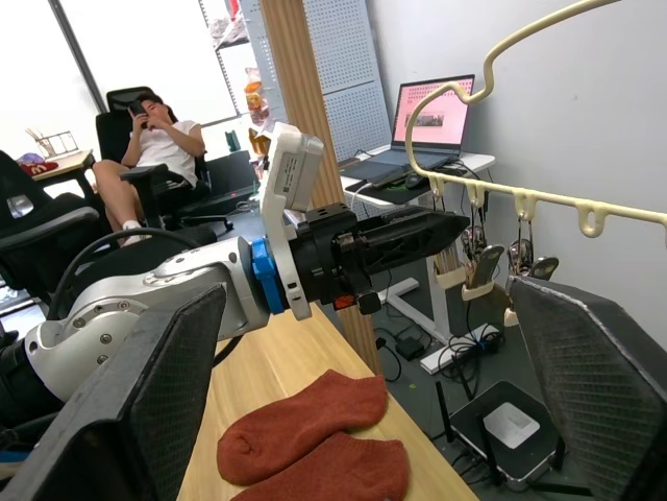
Of the surface at [415, 215] and the black box at [516, 423], is the latter farther from the camera?
Answer:
Yep
Give me the depth of the surface at [31, 402].
Answer:
The camera is separated from the surface at [31, 402] by 0.233 metres.
Estimate, in the real 3D scene, the distance from the surface at [622, 420] to the surface at [14, 358].
Answer:
A straight line from the surface at [622, 420] to the surface at [14, 358] would be 0.289 metres long.
Which has more distance from the camera: the surface at [623, 385] or the surface at [14, 358]?
Answer:
Between the surface at [14, 358] and the surface at [623, 385], the more distant from the lens is the surface at [14, 358].
Determine the distance from the surface at [623, 385] to the black box at [516, 423].
Answer:
distance from the surface at [623, 385] to the black box at [516, 423] is roughly 1.041 metres
I want the one farther from the camera, the surface at [463, 164] or the surface at [542, 335].
Answer:
Of the surface at [463, 164] and the surface at [542, 335], the one farther from the camera is the surface at [463, 164].
